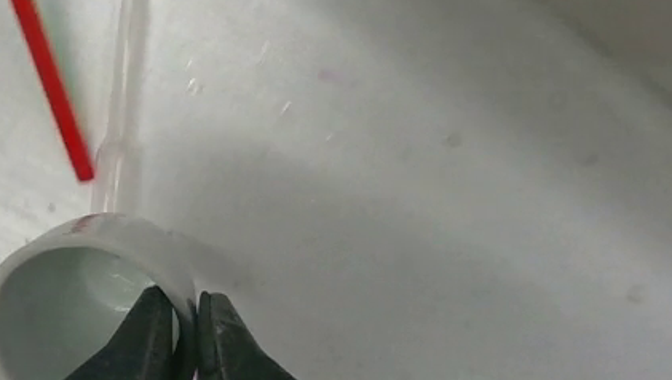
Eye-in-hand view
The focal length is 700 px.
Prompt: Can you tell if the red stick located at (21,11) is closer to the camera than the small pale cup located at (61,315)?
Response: No.

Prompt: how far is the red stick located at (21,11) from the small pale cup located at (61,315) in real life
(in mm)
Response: About 89 mm.

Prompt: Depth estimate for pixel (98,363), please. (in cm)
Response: About 9.4 cm.

